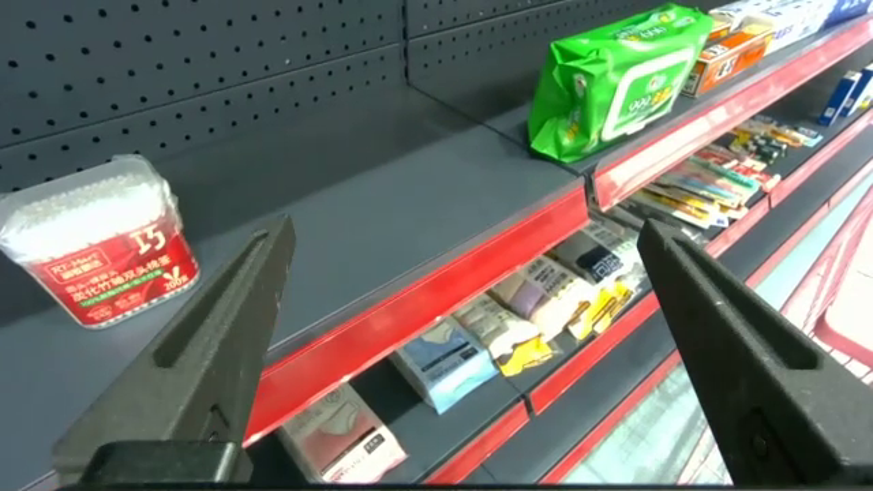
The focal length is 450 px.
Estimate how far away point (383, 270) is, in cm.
33.5
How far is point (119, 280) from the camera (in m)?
0.294
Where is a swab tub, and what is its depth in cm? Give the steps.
Location: (100, 239)
Opposite edges: (70, 175), (122, 319)
Size in pixels = √((122 - 70)² + (319 - 175)²) = 153 px
Physical size ≈ 10.0 cm
Depth = focal length · physical size / size in pixels = 450 · 10.0 / 153 = 29.4 cm
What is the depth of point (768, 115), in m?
1.359
